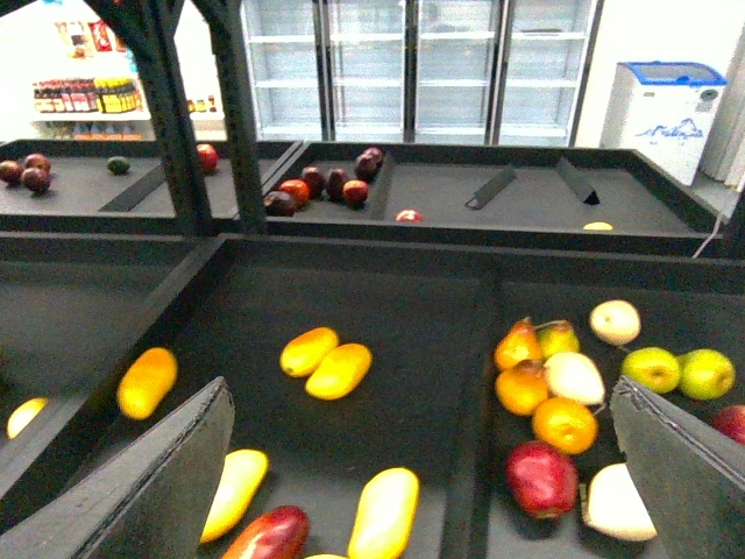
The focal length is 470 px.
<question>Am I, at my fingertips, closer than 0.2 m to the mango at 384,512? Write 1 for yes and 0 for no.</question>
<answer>0</answer>
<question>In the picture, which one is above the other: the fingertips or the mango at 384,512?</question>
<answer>the fingertips</answer>
